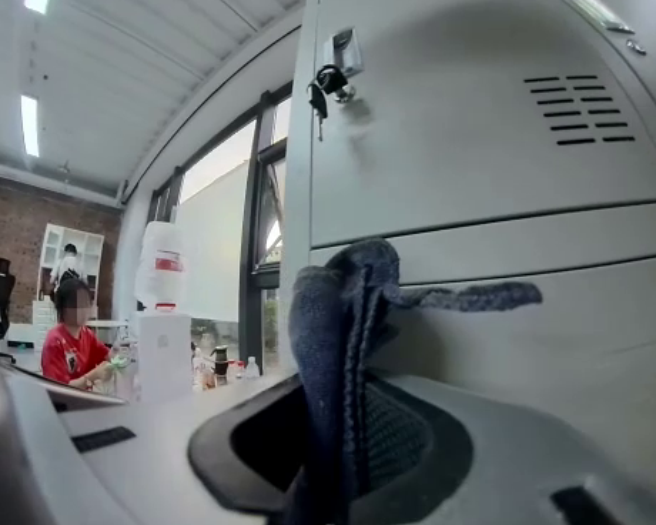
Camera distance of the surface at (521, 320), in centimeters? roughly 9cm
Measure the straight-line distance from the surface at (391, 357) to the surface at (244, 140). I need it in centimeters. roughly 203cm
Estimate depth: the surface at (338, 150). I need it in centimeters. roughly 16cm
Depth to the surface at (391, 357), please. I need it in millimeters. roughly 119mm
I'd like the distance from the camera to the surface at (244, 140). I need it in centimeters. roughly 164cm
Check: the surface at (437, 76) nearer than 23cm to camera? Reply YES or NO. YES
